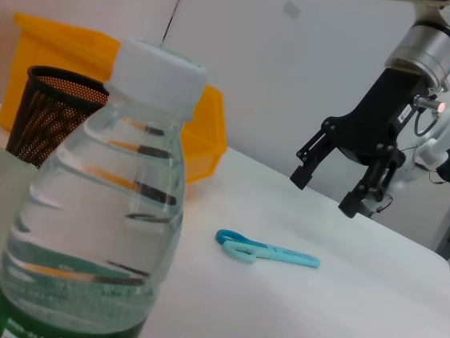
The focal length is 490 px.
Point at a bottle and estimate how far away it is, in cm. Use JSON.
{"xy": [105, 227], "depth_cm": 16.0}
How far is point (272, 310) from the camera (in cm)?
39.9
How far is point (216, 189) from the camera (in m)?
0.620
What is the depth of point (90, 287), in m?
0.163
